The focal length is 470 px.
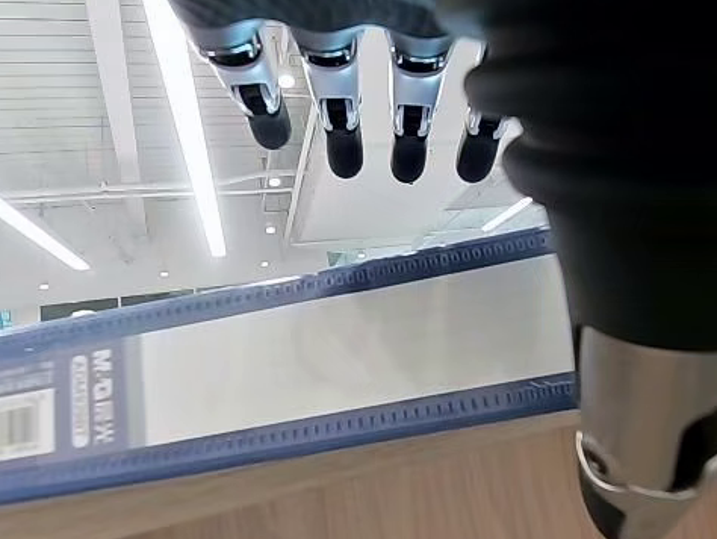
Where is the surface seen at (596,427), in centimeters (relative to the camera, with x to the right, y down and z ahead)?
(4.1, 2.7, 8.0)

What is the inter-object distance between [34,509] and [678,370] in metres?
0.14

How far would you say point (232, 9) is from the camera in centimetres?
8.3

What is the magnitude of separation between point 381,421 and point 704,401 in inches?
1.98

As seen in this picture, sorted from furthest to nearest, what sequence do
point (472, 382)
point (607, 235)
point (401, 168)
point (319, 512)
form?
point (319, 512) → point (401, 168) → point (472, 382) → point (607, 235)

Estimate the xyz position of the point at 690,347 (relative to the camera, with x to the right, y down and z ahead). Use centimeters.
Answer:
(4.6, 1.1, 6.5)

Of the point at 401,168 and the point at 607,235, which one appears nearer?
the point at 607,235

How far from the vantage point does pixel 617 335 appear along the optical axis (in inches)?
2.76

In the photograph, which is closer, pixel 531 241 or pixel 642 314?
pixel 642 314

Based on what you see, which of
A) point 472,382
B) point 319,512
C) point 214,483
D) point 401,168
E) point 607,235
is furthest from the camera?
point 319,512

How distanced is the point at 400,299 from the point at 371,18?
0.05 m

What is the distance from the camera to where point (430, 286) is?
0.09 metres

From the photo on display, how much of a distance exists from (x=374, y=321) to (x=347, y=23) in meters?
0.05

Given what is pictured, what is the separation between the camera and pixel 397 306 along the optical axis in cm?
8.9

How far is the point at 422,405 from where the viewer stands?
0.281ft

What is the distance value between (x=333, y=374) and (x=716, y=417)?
61 millimetres

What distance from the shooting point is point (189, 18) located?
89mm

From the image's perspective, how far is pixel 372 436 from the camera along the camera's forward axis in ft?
0.28

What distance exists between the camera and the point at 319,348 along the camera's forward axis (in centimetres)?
8.8

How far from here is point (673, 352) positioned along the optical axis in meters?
0.07

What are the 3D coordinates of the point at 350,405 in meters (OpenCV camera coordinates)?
(-0.001, 0.025, 0.086)

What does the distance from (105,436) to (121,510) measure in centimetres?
4.1

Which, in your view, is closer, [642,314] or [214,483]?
[642,314]
